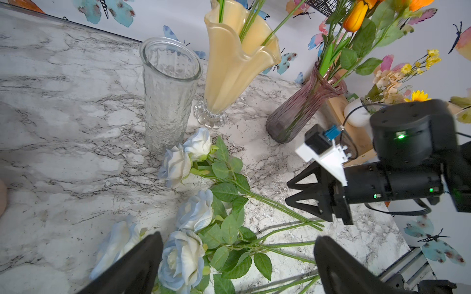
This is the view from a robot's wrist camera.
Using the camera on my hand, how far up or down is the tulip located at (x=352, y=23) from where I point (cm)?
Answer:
Up: 15.1 centimetres.
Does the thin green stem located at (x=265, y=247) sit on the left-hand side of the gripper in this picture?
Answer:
No.
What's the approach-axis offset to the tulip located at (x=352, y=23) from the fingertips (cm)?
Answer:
About 34.5 centimetres.
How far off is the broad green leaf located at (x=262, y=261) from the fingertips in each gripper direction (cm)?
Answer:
Right: 4.6 centimetres, down: 22.1 centimetres, forward: 12.2 centimetres.
